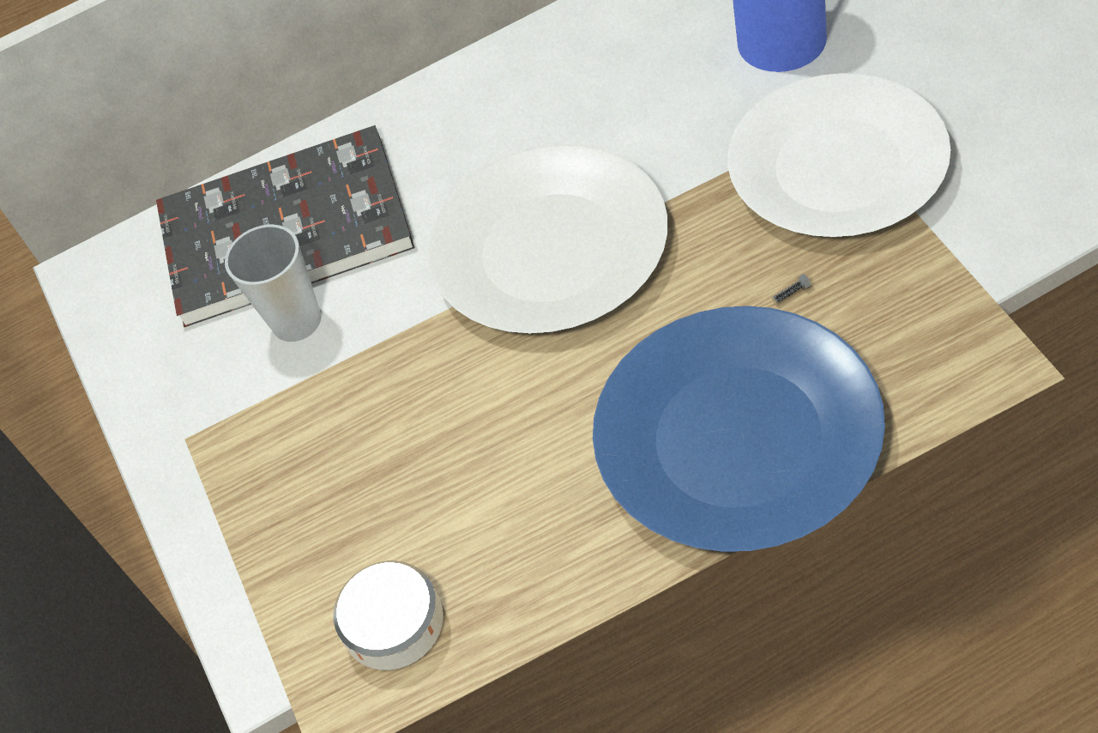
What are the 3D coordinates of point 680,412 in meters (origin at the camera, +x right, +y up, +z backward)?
(0.114, -0.040, -1.316)

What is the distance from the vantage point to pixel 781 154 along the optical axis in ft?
4.80

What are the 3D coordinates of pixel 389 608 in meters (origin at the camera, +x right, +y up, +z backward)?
(-0.128, -0.194, -1.222)

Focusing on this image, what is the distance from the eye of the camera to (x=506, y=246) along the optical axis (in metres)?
1.46

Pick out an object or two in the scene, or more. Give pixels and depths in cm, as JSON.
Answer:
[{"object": "cup", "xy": [280, 293], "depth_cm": 137.7}, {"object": "bolt", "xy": [793, 288], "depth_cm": 136.4}]

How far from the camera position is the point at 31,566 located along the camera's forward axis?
1.51 meters

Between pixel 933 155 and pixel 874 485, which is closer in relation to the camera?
pixel 933 155

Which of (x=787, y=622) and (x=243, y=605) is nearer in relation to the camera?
(x=243, y=605)

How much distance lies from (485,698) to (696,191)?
91.8 cm

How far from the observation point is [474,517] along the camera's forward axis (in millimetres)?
1297

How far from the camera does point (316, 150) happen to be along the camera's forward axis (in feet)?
5.12

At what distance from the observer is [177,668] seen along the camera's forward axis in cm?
200.0

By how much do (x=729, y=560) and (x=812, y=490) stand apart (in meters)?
0.92

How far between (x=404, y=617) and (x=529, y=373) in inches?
10.59

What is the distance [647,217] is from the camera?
4.704ft

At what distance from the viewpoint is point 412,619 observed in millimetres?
1212

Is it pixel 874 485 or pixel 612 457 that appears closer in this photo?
pixel 612 457

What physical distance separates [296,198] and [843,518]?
996mm
